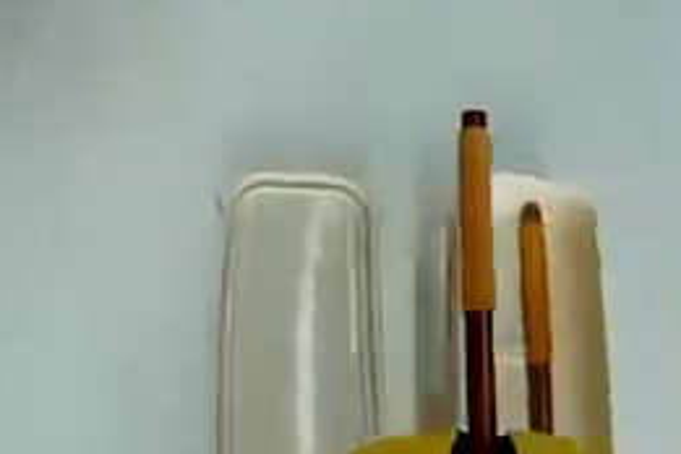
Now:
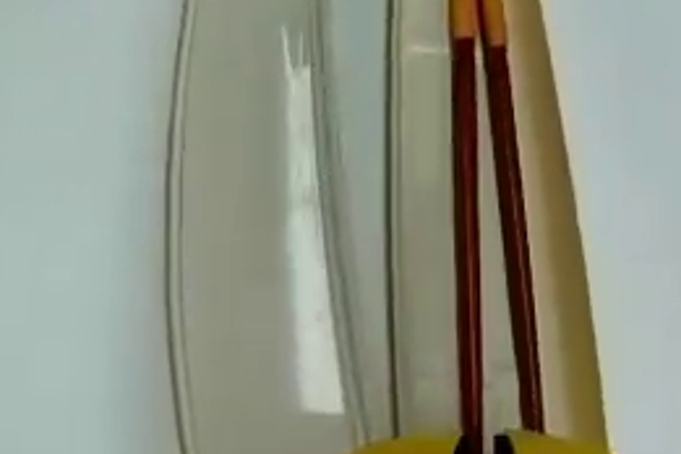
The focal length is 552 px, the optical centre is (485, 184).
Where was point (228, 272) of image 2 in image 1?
out of view
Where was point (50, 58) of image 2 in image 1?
[77, 305]
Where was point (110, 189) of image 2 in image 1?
out of view
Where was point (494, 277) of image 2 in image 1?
out of view
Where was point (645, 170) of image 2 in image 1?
out of view
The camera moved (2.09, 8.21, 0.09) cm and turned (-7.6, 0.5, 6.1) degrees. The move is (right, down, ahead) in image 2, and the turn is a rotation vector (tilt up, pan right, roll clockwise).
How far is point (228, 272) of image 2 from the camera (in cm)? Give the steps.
In image 1: out of view, so can't triangulate
Depth ~ 14.1 cm
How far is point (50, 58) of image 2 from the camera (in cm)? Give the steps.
In image 1: (77, 305)
Lens distortion: too large to triangulate
Depth ~ 15.1 cm
